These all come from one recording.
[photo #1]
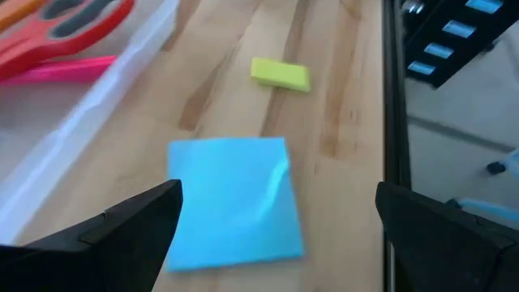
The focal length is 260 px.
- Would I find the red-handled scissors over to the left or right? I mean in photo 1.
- left
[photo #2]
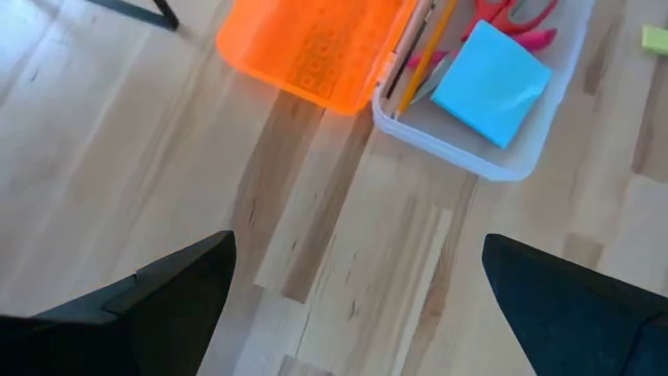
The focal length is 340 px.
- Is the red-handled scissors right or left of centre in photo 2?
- right
